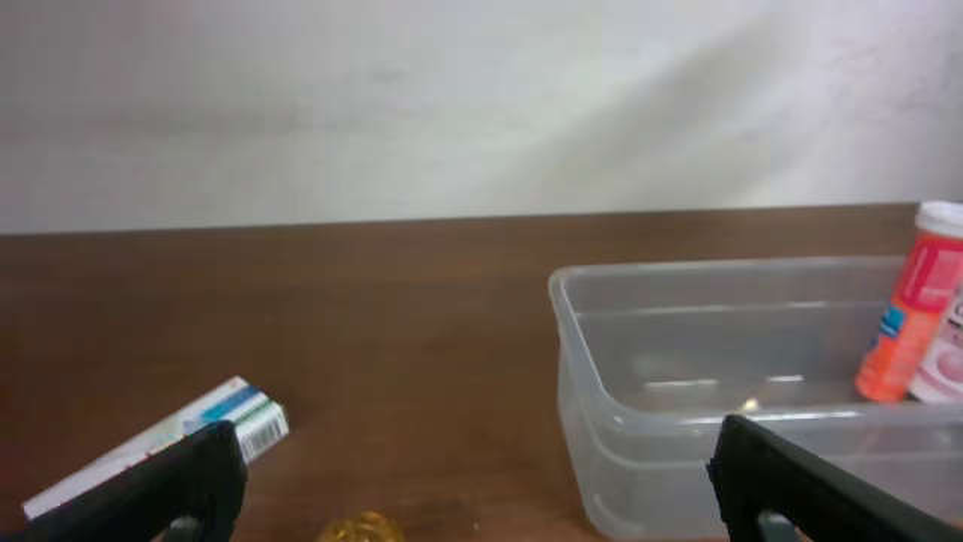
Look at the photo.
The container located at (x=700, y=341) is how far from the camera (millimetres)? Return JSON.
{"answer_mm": 337}

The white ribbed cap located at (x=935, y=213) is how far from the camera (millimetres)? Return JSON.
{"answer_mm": 292}

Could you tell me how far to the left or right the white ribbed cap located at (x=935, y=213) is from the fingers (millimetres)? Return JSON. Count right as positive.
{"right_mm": 274}

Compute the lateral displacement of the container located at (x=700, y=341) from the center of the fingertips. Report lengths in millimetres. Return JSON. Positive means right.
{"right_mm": 150}

